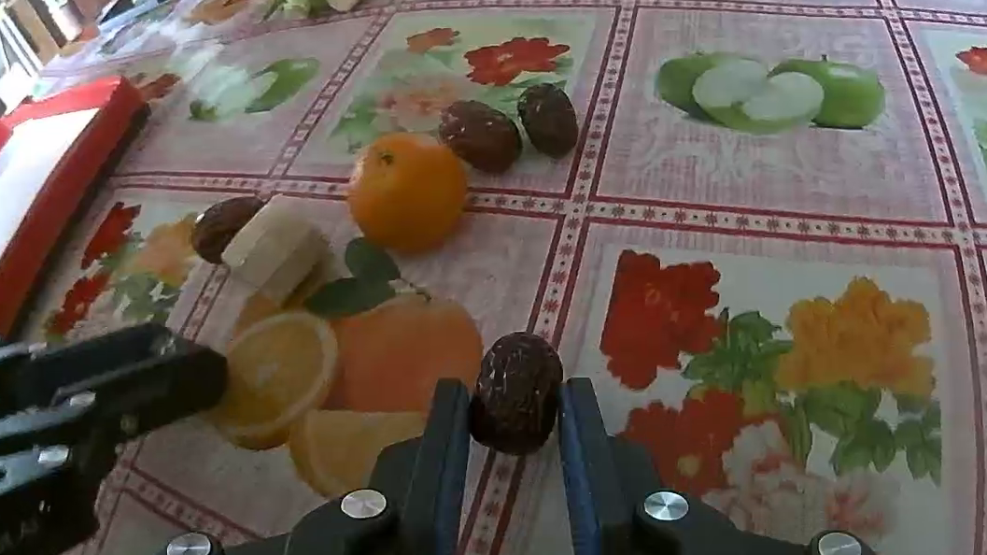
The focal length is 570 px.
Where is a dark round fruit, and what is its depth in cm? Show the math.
Location: (513, 410)
Opposite edges: (502, 451), (533, 334)
Apparent size = sqrt((533 - 502)^2 + (451 - 334)^2) = 121 px
Real size ≈ 2.7 cm
Depth = focal length * real size / apparent size = 570 * 2.7 / 121 = 12.7 cm
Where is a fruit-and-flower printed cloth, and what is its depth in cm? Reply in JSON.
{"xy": [871, 242], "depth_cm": 13.8}
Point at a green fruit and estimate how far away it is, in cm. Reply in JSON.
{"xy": [741, 94], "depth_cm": 18.6}
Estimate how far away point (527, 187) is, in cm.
18.2
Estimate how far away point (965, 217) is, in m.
0.131
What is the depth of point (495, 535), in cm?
12.0
